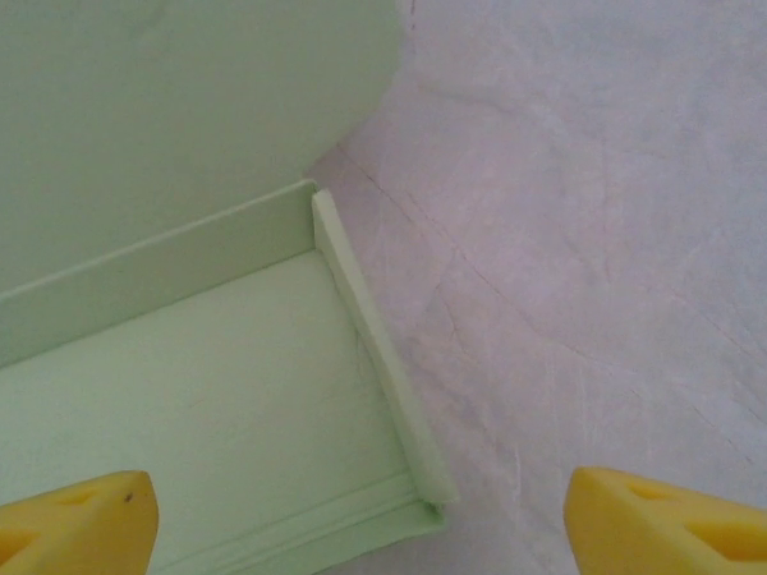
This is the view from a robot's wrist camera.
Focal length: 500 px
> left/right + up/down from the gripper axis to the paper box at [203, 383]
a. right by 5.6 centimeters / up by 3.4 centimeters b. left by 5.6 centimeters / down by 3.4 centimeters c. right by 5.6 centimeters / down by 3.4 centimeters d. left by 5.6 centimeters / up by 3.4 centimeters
b. left by 5.6 centimeters / down by 3.4 centimeters
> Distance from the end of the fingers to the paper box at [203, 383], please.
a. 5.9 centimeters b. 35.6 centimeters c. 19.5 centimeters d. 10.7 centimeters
d. 10.7 centimeters
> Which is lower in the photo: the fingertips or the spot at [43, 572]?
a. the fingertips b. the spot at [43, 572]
b. the spot at [43, 572]
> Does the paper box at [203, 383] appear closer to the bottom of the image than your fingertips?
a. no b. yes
a. no
